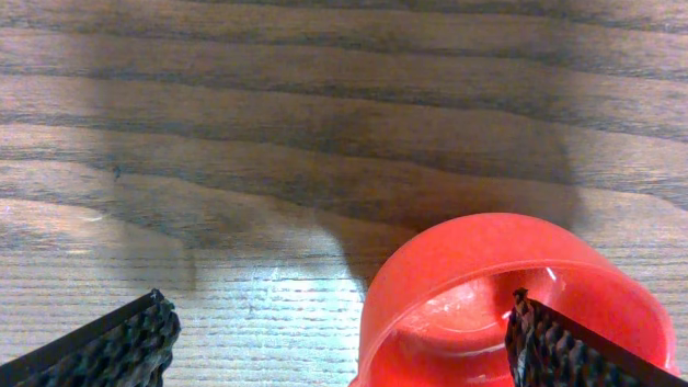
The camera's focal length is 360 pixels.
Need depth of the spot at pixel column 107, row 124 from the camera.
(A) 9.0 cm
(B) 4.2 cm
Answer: (A)
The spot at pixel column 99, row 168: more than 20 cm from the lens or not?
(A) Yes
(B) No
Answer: (B)
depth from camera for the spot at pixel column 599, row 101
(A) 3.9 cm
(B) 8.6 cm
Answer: (B)
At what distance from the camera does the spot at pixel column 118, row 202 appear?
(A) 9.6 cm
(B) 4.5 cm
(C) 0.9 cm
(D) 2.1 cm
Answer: (A)
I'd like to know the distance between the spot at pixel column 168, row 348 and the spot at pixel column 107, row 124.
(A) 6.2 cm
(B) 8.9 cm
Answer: (A)
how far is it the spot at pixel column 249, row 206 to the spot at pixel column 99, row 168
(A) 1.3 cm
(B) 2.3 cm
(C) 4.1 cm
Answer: (C)
